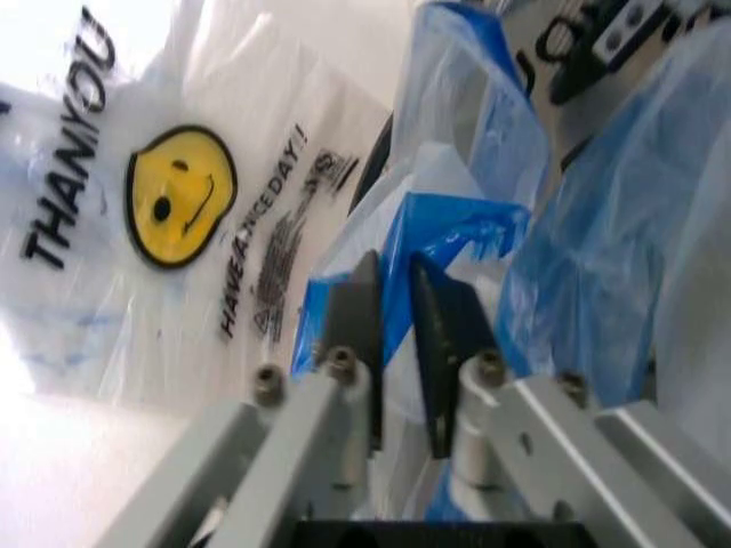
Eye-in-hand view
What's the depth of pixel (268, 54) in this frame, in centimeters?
28.4 centimeters.

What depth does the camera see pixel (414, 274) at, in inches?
5.1 inches.

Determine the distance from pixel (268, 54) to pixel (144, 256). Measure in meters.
0.178 meters.

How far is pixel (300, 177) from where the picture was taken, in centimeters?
35.9 centimeters.

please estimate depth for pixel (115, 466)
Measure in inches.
12.8 inches.

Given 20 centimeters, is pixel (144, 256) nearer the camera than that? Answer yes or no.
No.

